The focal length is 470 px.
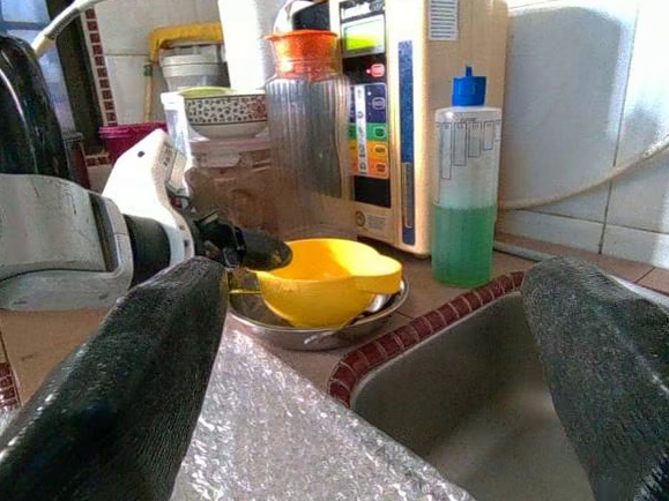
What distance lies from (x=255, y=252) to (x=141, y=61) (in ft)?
2.362

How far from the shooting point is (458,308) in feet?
1.430

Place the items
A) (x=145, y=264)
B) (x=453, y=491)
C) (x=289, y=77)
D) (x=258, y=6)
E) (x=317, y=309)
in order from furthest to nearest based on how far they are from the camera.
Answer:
1. (x=258, y=6)
2. (x=289, y=77)
3. (x=317, y=309)
4. (x=145, y=264)
5. (x=453, y=491)

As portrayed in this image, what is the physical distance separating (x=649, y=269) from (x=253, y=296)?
1.350ft

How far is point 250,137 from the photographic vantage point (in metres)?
0.538

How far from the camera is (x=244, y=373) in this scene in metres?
0.317

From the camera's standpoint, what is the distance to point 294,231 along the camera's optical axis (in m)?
0.580

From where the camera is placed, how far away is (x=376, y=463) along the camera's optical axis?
0.754 feet

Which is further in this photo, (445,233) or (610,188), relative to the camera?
(610,188)

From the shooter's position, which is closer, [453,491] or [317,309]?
[453,491]

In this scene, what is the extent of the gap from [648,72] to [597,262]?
19.9 cm

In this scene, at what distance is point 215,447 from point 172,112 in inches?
19.63

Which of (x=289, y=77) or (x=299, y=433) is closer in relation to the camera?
(x=299, y=433)

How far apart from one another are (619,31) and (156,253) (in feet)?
1.638

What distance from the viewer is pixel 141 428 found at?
0.061 meters

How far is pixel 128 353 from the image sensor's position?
2.49 inches

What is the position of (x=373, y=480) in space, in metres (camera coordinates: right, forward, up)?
(0.019, 0.219, -0.110)

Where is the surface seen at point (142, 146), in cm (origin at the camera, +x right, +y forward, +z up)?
(-12.6, 30.4, 6.9)

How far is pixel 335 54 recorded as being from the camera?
499 millimetres

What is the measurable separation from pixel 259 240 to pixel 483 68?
33.0 centimetres

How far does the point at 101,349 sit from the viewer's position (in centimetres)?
6.4

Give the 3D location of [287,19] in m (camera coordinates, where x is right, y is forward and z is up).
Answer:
(-0.064, 0.618, 0.310)

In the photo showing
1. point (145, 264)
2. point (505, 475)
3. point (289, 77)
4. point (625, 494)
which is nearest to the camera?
point (625, 494)
